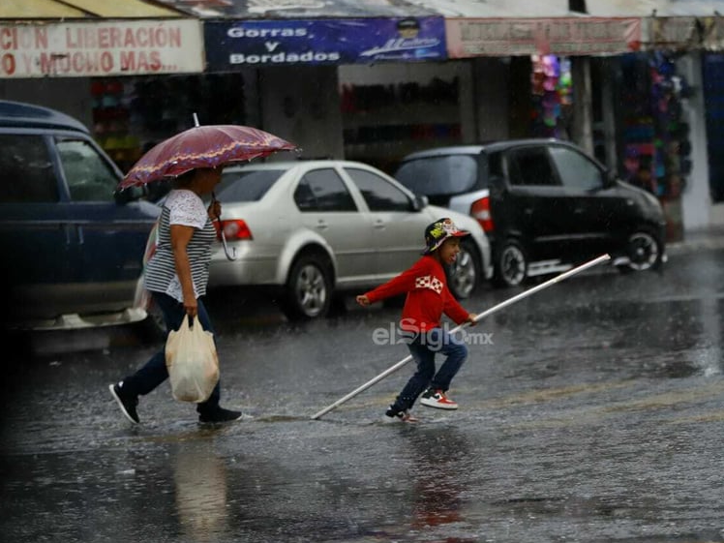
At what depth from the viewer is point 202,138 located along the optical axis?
10190 mm

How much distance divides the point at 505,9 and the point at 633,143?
466 centimetres

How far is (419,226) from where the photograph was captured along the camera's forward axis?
62.7 ft

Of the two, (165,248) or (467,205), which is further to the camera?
(467,205)

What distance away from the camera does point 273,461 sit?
8737 mm

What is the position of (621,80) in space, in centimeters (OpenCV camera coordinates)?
(423, -311, 2975)

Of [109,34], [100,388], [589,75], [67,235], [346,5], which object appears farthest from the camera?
[589,75]

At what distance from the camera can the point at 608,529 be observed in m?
6.57

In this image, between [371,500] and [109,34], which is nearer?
[371,500]

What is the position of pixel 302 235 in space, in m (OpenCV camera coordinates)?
(-0.57, -0.34, 17.49)

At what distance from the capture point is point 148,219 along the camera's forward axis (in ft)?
51.7

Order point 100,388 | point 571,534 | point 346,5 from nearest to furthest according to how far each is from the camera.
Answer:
1. point 571,534
2. point 100,388
3. point 346,5

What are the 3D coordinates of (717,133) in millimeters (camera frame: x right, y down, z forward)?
(6143, -2390, 31522)

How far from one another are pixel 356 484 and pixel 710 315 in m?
8.38

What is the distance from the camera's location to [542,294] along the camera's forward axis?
19821 mm

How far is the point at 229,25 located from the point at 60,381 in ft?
28.7

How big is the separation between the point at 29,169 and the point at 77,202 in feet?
1.68

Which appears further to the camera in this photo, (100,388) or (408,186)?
(408,186)

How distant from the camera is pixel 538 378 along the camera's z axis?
11.7 metres

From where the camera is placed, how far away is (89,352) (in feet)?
51.4

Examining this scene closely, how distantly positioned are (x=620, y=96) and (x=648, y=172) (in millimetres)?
1331

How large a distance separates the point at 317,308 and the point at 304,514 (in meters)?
10.6

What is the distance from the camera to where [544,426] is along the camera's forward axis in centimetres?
946
